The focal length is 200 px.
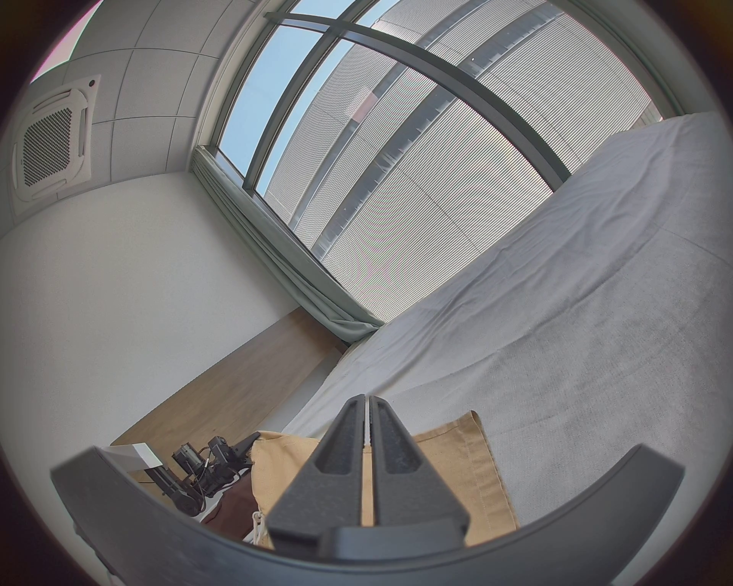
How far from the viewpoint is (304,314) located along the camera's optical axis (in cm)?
138.3

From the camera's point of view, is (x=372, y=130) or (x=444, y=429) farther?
(x=372, y=130)

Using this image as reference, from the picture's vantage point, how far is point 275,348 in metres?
1.121

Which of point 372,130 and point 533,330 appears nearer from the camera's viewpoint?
point 533,330

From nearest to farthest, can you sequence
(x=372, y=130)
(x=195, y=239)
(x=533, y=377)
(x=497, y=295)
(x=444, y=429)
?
1. (x=533, y=377)
2. (x=444, y=429)
3. (x=497, y=295)
4. (x=372, y=130)
5. (x=195, y=239)

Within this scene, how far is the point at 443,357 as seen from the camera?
1.347 ft

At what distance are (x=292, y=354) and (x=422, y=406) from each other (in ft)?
3.330

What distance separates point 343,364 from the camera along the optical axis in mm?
1099

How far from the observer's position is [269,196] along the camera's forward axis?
141.6cm

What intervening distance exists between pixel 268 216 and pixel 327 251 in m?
0.513

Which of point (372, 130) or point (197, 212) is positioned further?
point (197, 212)

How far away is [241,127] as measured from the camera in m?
1.298

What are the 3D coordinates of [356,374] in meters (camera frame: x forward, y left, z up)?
(0.777, 0.034, -0.331)

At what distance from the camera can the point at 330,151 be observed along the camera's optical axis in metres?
1.091

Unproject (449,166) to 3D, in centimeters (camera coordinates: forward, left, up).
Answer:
(85.8, -43.5, 65.2)

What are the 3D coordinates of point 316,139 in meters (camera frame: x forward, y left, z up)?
(1.097, 0.323, 1.026)

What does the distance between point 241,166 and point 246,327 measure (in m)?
1.490

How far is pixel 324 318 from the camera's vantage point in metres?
1.278

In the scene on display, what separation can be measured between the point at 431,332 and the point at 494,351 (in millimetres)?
286

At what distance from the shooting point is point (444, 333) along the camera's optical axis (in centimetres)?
50.1

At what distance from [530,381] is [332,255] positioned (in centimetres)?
126.4

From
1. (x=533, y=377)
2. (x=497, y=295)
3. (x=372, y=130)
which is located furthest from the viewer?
(x=372, y=130)

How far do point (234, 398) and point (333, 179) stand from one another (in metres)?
1.374
